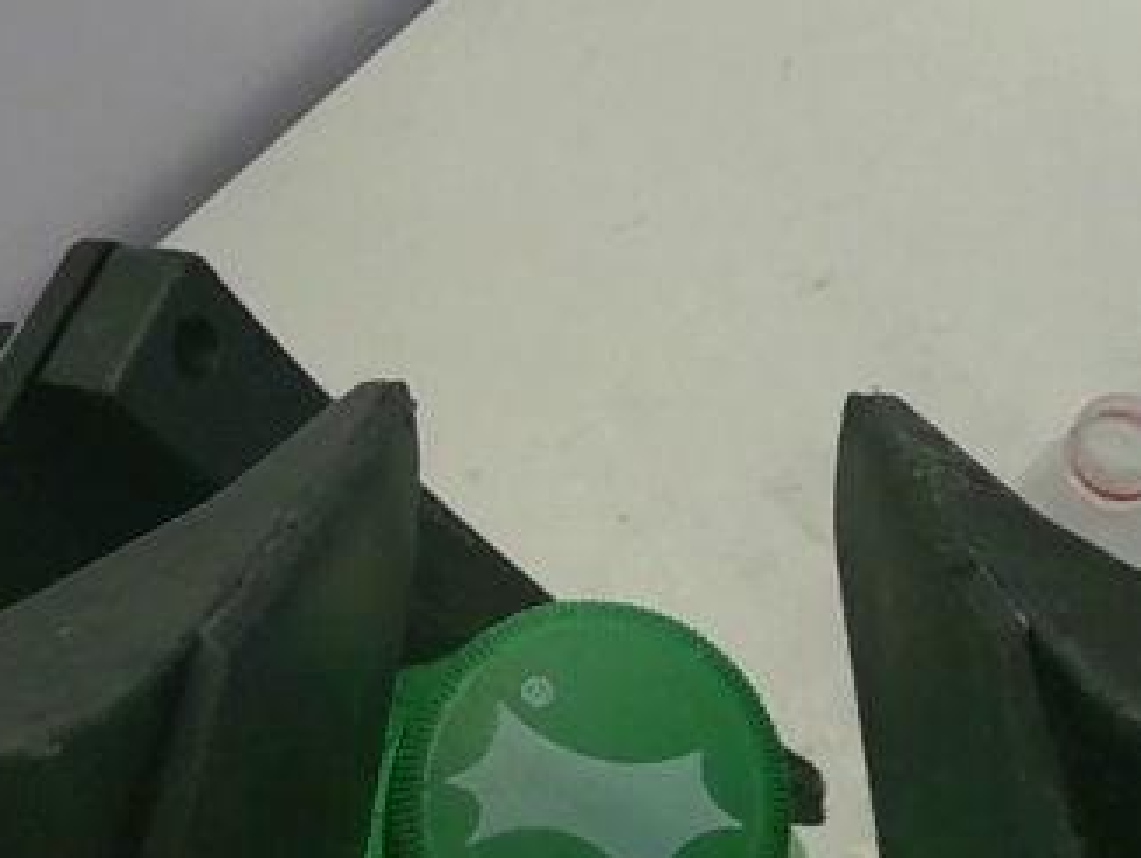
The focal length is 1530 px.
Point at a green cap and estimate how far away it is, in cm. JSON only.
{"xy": [600, 807], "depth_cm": 10.9}
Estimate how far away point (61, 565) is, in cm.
18.1
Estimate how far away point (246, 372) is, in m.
0.196
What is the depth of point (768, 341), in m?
0.701
